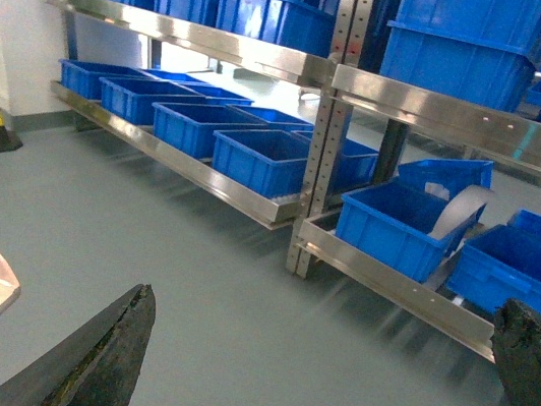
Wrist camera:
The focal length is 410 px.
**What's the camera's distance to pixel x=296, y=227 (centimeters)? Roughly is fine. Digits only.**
163

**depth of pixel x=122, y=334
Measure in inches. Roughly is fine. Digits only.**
3

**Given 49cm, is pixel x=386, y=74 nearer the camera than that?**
no

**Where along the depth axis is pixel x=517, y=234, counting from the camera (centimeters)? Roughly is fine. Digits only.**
150

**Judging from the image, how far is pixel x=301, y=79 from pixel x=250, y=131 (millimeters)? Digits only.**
620

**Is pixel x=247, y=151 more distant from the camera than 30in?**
yes

